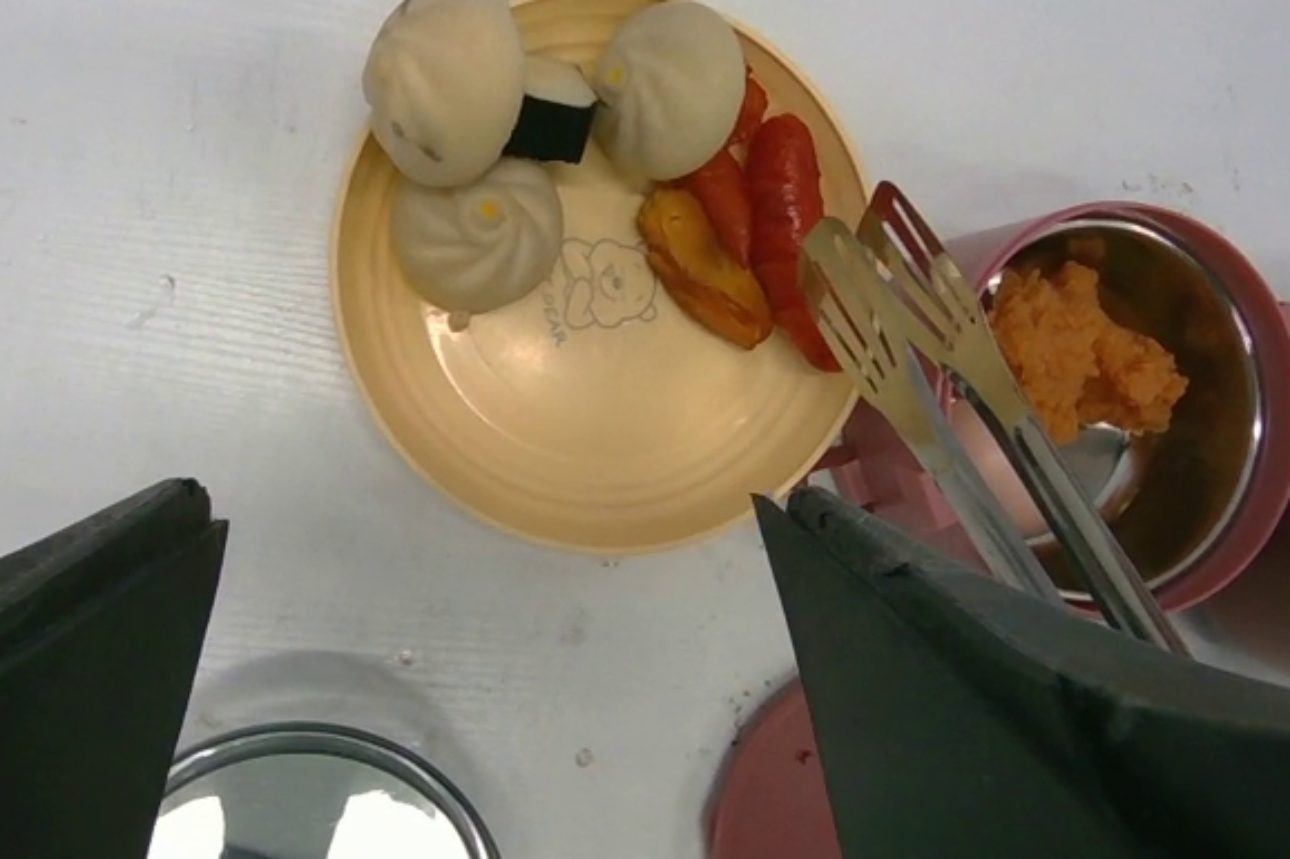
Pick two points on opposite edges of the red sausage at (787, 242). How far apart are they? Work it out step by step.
Physical size ≈ 8.1 cm
Opposite edges: (774, 117), (798, 346)
Apparent size = √((798 − 774)² + (346 − 117)²) = 230 px
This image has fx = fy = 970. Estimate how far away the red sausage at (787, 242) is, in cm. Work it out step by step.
Depth = focal length × physical size ÷ apparent size = 970 × 8.1 ÷ 230 = 34.2 cm
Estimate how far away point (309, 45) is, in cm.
34.4
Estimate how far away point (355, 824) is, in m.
0.338
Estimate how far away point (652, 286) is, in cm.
36.3
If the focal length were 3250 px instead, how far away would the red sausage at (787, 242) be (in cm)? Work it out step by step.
Depth = focal length × physical size ÷ apparent size = 3250 × 8.1 ÷ 230 = 114.5 cm
